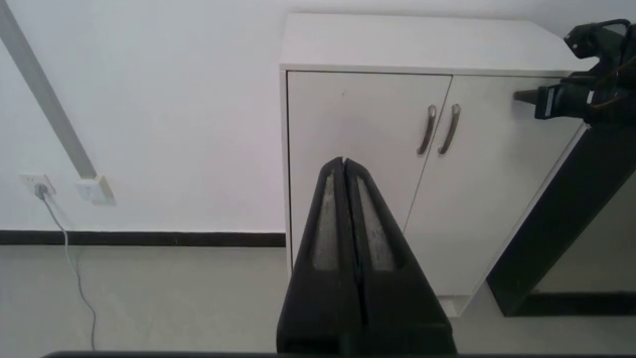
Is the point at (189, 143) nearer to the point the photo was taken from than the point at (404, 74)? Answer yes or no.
No.
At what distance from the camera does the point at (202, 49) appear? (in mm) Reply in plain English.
Somewhere near 750 mm.
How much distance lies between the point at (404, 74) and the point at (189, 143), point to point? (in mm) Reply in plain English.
Around 634 mm.
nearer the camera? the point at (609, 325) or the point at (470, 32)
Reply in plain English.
The point at (470, 32).
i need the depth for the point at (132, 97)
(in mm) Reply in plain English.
Looks like 814 mm.
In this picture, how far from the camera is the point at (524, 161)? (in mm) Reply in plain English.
About 624 mm from the camera.
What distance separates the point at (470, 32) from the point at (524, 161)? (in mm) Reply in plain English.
Just about 268 mm.
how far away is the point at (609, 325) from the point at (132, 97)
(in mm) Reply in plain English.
I get 1583 mm.
